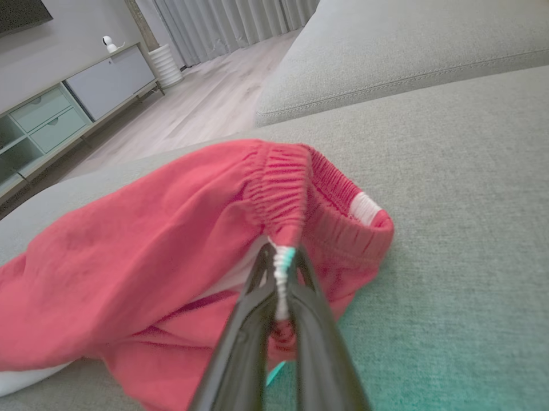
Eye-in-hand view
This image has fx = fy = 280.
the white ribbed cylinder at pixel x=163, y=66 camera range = 118 in
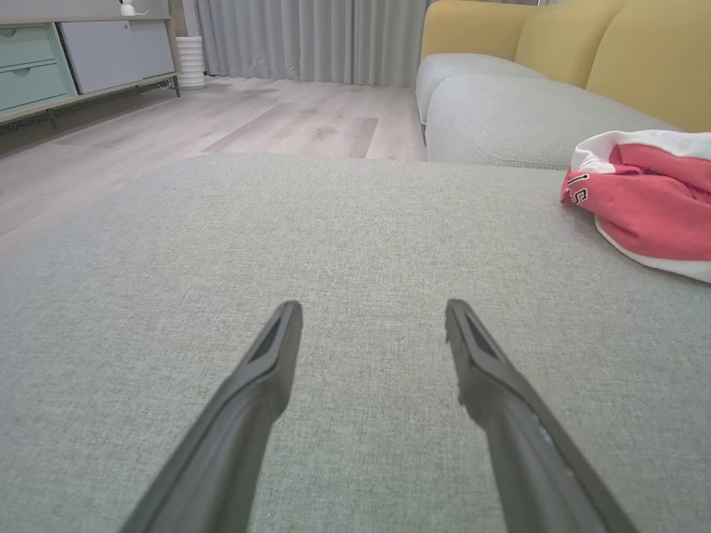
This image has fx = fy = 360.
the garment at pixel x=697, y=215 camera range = 9 in
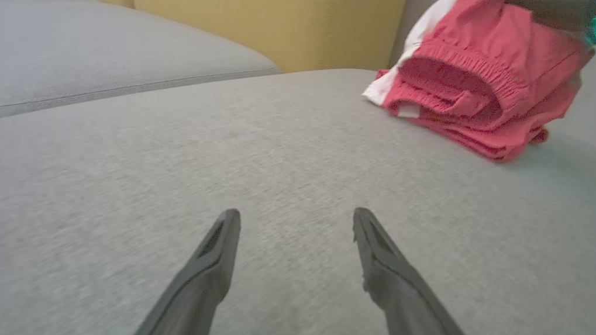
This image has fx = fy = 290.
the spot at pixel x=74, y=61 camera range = 17 in
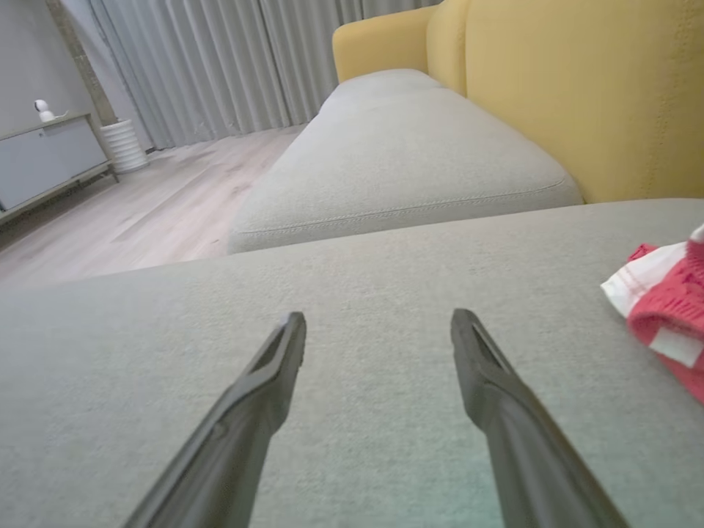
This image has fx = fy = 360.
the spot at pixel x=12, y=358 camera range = 11 in
